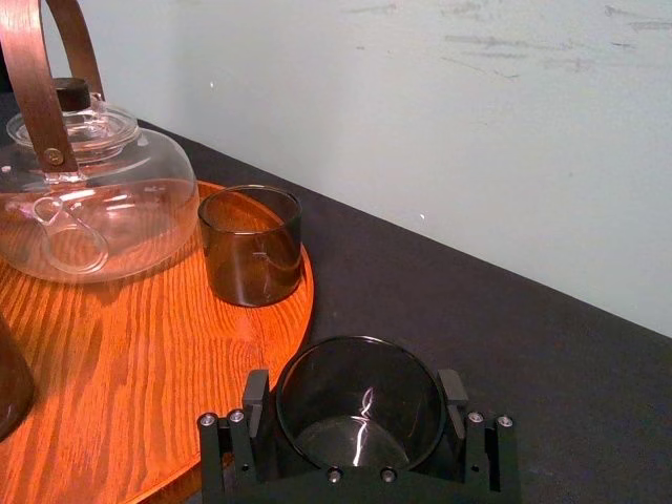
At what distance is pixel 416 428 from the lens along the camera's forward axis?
181mm

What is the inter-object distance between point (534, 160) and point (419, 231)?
0.387ft

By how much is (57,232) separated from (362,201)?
255 mm

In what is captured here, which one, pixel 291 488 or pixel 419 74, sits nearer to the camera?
pixel 291 488

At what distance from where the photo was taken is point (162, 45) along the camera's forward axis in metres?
0.500

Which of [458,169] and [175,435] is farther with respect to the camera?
[458,169]

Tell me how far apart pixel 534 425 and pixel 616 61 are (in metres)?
0.218

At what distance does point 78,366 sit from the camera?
0.737 ft

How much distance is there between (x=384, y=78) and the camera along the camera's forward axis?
0.340 metres

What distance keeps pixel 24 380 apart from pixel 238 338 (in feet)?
0.346

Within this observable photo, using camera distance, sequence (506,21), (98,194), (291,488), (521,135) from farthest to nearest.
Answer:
(521,135), (506,21), (98,194), (291,488)

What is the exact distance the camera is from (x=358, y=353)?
0.616 feet

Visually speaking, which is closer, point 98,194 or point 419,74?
point 98,194

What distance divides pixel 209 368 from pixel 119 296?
93mm

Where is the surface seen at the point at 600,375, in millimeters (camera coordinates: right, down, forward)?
(157, 70, 246)

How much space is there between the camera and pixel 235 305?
272 millimetres

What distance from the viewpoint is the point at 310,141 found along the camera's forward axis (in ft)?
1.369

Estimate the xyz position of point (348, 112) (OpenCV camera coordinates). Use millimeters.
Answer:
(9, -133, 376)

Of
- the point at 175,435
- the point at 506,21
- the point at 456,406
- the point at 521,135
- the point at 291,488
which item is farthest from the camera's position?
the point at 521,135

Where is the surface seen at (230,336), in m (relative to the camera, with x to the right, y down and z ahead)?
(-0.065, 0.047, 0.250)

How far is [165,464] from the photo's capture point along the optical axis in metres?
0.183

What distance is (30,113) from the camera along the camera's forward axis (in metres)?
0.214

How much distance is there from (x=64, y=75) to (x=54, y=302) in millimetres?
601
